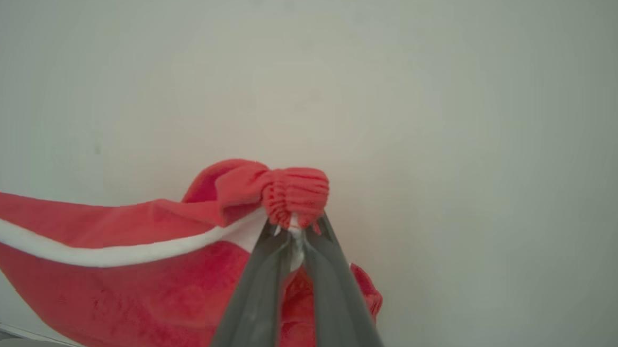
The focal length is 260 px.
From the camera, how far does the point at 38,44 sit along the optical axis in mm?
261

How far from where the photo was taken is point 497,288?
22.1 centimetres

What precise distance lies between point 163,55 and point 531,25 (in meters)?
0.262

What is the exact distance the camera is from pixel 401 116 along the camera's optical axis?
18.9cm

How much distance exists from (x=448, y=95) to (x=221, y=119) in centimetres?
17.9

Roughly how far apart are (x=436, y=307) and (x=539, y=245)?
0.110 meters

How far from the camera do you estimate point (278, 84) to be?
0.674ft

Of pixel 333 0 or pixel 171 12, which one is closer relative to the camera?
pixel 333 0

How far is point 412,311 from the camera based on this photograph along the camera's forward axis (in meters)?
0.261

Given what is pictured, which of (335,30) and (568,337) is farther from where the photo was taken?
(568,337)

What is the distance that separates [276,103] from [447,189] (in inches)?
5.94

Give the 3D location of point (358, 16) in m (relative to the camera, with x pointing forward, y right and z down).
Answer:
(0.172, 0.032, -0.101)

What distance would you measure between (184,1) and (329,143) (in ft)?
0.501

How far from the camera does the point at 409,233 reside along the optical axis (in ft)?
0.736

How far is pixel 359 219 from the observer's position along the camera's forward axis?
0.766 feet

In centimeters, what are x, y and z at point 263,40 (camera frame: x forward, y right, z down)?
(19.5, -3.3, -9.7)

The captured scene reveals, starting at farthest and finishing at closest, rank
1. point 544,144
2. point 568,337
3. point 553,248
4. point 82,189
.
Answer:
point 82,189
point 568,337
point 553,248
point 544,144

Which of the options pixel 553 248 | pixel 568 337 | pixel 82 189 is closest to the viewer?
pixel 553 248

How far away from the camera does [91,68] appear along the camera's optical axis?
0.254 meters

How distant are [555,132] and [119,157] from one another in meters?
0.406

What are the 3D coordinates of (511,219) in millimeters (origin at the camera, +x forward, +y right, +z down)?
(194, 157, 36)

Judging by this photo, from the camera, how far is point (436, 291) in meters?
0.242

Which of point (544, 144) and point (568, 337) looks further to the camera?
point (568, 337)
